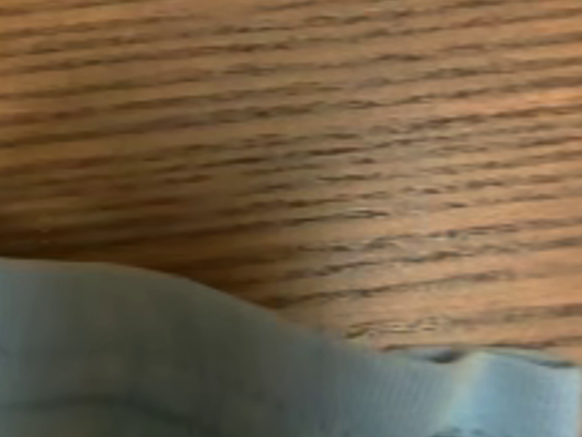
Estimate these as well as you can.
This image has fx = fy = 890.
### Between the surface at (509,309) and the surface at (140,55), how far is it (cm)? Roughly is fine. Leave out the unit.
6

### How far is the surface at (509,309) from where the picture was taken (cm)? Roughly is fine. Leave out the unit.
11

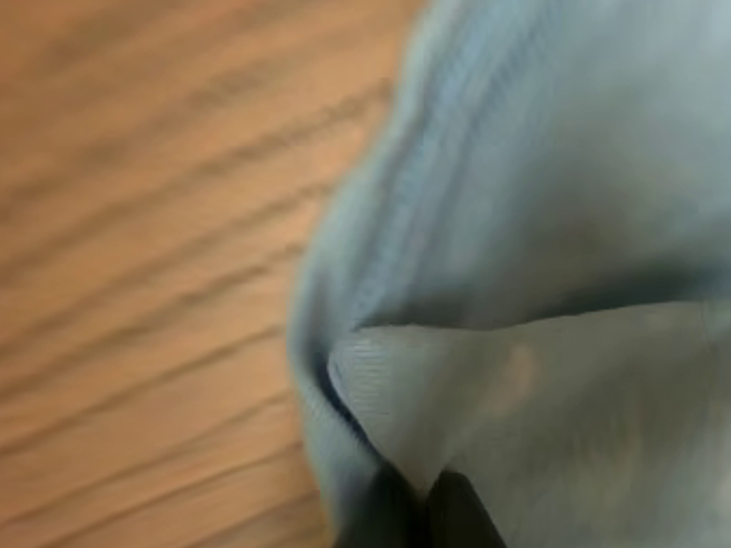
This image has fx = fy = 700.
### Between the surface at (287,198) and the surface at (663,228), how far is it (cm)? Roughly is fine. Leave out the unit.
6

### How far is the surface at (334,20) from where the picture was taken (cm)? Roughly is fine. Leave out the unit.
12

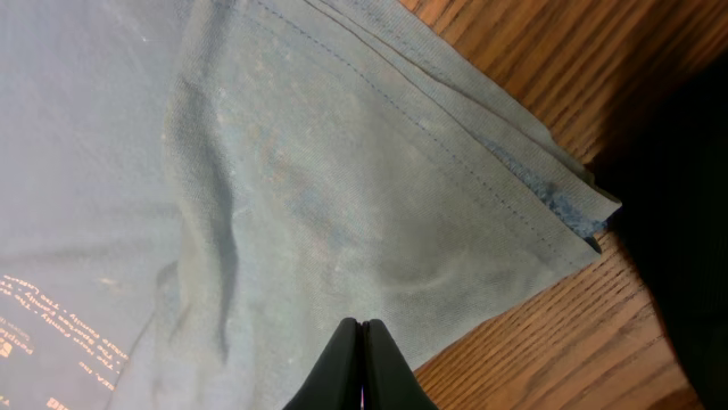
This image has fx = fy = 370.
### Between the surface at (298,296) and the surface at (41,283), how far is it (cm)? Roughly is fine. Leave out the unit.
16

### How far is the surface at (323,391) from where the picture was taken (cm)? Roughly is fine. Leave out the unit.
6

